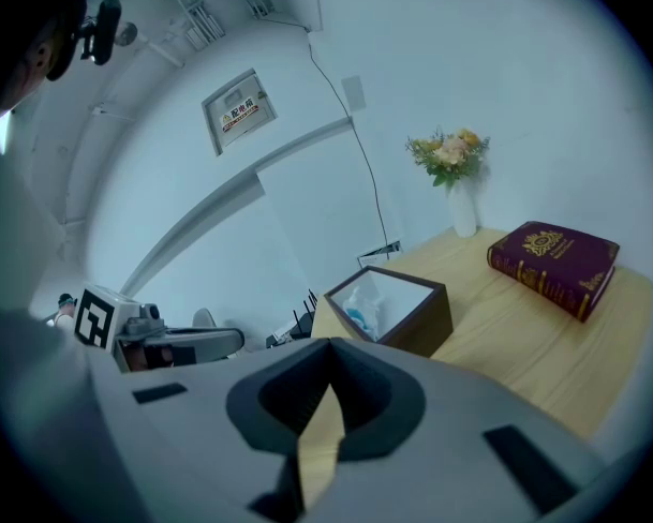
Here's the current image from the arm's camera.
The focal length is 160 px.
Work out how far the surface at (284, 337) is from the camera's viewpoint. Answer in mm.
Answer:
Looks like 1082 mm.
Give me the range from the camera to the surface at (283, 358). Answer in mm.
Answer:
About 69 mm from the camera.
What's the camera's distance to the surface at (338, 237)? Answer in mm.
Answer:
984 mm.
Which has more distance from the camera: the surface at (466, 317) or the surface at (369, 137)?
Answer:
Farther: the surface at (369, 137)
